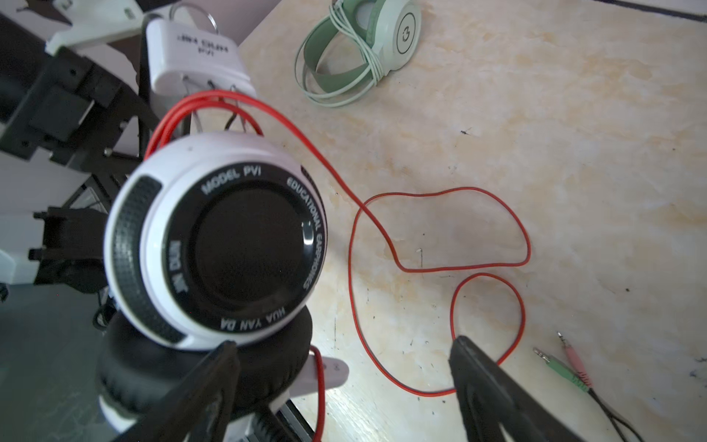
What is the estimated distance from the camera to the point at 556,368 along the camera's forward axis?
251 mm

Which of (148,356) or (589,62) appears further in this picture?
(589,62)

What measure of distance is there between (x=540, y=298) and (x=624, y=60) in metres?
0.340

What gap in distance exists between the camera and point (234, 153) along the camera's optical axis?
0.096 metres

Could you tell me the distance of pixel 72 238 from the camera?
290 mm

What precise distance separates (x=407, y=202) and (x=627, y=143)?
274mm

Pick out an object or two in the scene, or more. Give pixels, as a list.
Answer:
- red cable (422,199)

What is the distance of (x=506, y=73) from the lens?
1.256ft

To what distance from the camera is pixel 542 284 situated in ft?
0.920

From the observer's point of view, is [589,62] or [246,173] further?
[589,62]

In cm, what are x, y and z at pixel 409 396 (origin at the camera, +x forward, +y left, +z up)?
(27.6, -7.4, -19.5)

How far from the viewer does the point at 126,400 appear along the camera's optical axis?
9.0cm

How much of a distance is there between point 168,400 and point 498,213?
1.163ft

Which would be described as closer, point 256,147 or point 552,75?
point 256,147

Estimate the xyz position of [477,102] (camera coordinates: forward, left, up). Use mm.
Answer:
(378, -206, 152)

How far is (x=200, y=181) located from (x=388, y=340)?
11.17 inches

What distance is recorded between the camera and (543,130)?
0.339 m

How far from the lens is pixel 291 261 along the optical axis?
114 millimetres
